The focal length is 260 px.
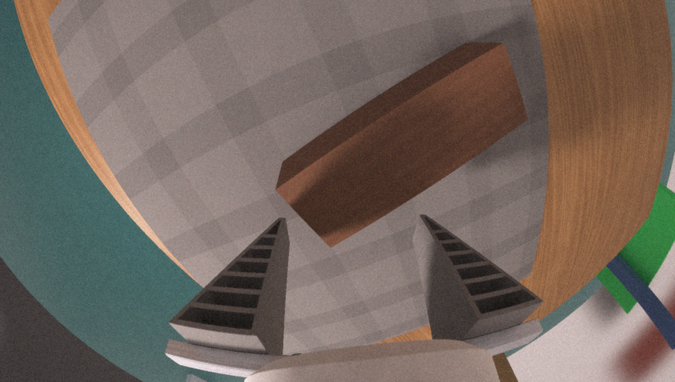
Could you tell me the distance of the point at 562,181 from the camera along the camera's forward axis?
15.2 centimetres

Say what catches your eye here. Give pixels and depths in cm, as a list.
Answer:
- block (403,141): 9.3 cm

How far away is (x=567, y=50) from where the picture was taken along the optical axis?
4.04 inches

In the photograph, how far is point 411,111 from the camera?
87 mm

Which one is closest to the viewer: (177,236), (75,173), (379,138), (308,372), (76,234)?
(308,372)

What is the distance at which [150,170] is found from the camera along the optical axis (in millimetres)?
116

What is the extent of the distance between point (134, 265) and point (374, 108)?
1820 mm

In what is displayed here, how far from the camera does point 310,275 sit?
162 mm

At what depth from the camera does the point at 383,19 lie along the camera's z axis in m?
0.095

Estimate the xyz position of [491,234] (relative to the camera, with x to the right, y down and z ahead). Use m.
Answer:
(0.112, 0.032, 0.163)

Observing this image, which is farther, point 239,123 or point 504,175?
point 504,175

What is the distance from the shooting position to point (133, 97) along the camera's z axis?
0.096 m

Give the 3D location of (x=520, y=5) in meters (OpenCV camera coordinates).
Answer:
(0.099, -0.101, 0.089)

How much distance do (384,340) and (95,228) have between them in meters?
1.775

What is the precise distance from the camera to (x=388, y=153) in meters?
0.095

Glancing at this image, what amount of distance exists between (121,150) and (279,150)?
0.311ft

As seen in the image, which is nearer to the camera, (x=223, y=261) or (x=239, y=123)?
(x=239, y=123)

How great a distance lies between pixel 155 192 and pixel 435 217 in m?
0.166
